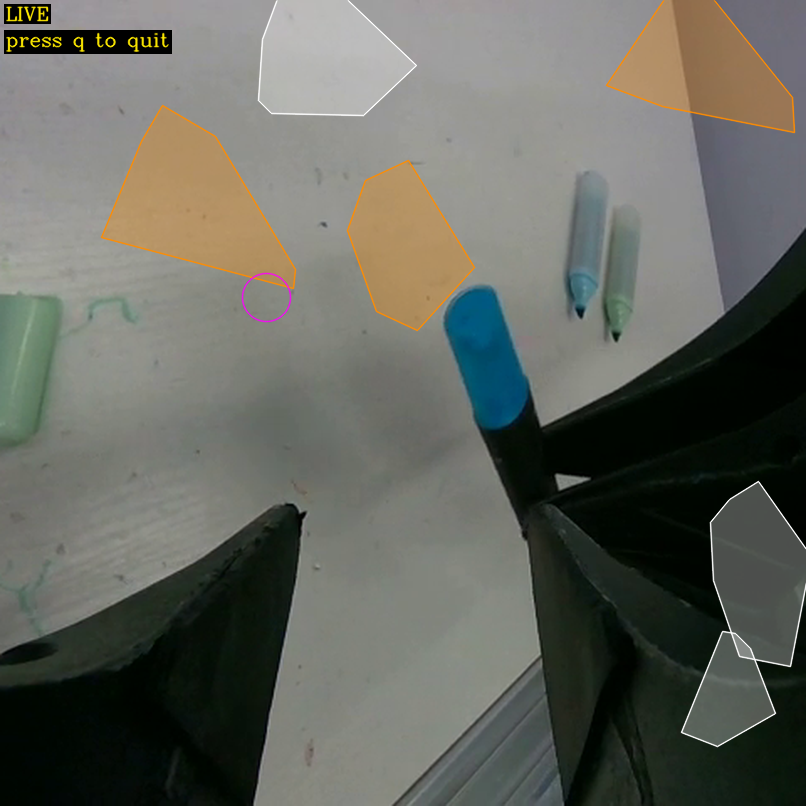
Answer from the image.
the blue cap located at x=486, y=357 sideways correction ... right by 1.6 centimeters
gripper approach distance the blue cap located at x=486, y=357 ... 4.3 centimeters
